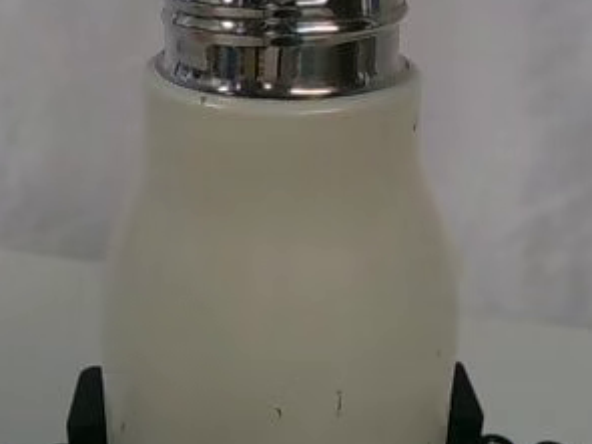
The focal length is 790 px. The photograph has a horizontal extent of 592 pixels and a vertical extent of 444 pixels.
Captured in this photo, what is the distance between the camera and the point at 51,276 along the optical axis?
0.501 m

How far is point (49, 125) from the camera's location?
0.560 metres

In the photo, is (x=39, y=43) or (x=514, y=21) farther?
(x=39, y=43)

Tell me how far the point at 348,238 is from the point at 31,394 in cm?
30.4

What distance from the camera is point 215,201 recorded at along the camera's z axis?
12.7cm

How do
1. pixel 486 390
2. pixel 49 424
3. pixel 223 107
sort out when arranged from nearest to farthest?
pixel 223 107 → pixel 49 424 → pixel 486 390

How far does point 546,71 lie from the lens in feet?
1.627

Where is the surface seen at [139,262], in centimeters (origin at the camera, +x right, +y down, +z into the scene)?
(-2.7, 0.7, 13.7)

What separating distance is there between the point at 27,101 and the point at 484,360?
13.97 inches

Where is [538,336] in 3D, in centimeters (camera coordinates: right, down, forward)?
(13.8, 6.4, 47.1)

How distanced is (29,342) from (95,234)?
0.168m

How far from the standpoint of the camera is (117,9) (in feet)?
1.701

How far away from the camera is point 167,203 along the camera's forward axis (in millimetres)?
132

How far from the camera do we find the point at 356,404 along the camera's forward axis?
137 millimetres

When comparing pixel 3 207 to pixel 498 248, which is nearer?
pixel 498 248

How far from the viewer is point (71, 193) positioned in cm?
57.9

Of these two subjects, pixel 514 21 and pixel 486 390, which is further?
pixel 514 21

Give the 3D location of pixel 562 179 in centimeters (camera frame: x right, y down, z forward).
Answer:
(17.1, -2.8, 52.0)

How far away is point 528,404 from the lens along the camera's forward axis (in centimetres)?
41.0

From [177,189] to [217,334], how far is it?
2.4 centimetres

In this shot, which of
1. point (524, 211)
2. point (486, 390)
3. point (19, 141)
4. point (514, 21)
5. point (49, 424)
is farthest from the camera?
point (19, 141)

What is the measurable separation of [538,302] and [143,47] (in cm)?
31.8

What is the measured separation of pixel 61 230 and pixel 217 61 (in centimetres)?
50.0
